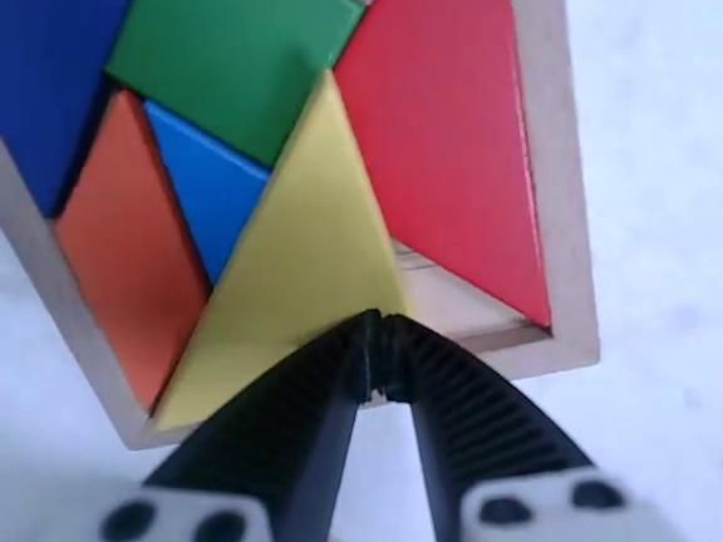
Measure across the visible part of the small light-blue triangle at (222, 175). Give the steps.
Real span: about 1.7 cm
Edge pixels: (177, 194), (254, 163)
Span in the image = sqrt((254 - 177)^2 + (194 - 163)^2) = 83 px
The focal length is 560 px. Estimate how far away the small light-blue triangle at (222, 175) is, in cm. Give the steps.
Distance = focal length * real span / span in the image = 560 * 1.7 / 83 = 11.5 cm
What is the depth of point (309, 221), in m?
0.114
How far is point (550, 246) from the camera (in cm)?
11.7
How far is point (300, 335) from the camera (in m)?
0.127
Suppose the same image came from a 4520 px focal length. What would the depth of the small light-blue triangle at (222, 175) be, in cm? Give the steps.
Distance = focal length * real span / span in the image = 4520 * 1.7 / 83 = 92.6 cm
